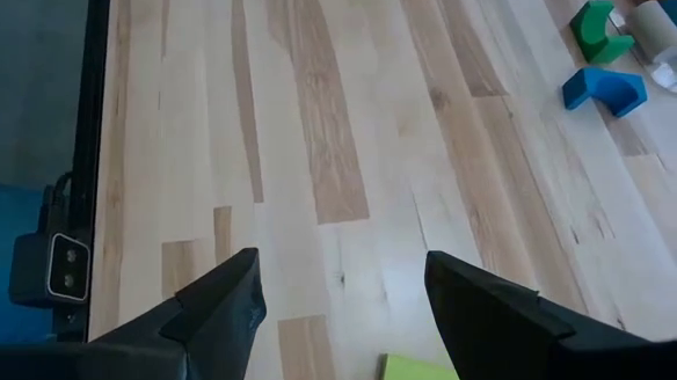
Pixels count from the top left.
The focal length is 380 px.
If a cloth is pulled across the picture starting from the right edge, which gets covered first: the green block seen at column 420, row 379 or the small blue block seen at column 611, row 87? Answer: the small blue block
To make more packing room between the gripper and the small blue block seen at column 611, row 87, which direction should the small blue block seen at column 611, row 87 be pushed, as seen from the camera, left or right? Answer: right
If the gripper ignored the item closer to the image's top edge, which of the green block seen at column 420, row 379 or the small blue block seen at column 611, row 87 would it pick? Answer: the green block
